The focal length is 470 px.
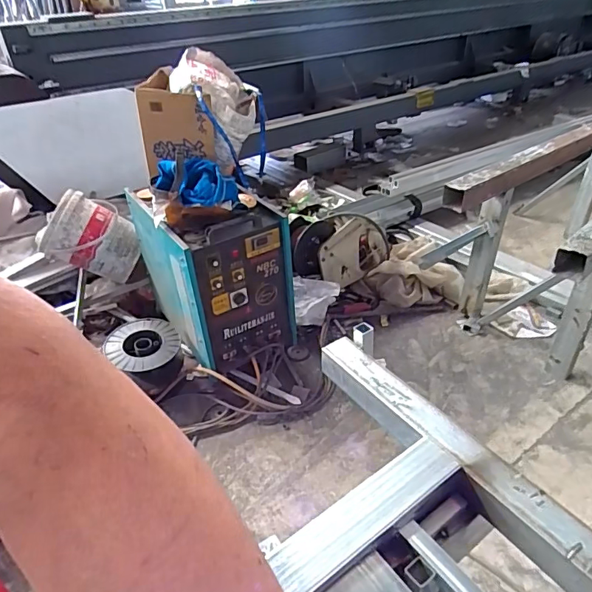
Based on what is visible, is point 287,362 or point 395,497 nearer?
point 395,497

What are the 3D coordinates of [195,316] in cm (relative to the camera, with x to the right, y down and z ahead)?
(-33.4, 7.0, 155.3)

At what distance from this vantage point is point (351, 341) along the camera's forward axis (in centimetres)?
66.6

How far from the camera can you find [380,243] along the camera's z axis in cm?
233.5

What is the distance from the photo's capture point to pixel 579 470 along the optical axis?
1412 mm

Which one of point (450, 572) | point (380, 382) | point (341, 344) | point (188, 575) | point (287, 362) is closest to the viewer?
point (188, 575)

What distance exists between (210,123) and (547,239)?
1959 mm

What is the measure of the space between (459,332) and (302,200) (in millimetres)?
1390

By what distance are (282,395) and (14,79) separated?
1.834 meters

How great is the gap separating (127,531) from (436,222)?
8.961ft

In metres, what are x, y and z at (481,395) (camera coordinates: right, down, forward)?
(0.655, 0.354, 1.657)

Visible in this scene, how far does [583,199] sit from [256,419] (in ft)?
6.691

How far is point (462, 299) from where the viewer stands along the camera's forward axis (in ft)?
6.660

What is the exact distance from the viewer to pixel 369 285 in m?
2.157

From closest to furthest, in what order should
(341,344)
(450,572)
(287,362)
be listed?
(450,572)
(341,344)
(287,362)

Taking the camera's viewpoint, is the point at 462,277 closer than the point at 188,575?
No

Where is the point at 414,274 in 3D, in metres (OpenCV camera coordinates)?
(0.527, -0.096, 2.078)

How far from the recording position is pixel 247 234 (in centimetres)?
148.6

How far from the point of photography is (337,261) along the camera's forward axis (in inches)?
79.69

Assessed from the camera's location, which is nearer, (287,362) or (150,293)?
(287,362)

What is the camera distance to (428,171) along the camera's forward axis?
8.763 feet

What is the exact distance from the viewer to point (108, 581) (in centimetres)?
17.5

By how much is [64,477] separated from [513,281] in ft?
7.260
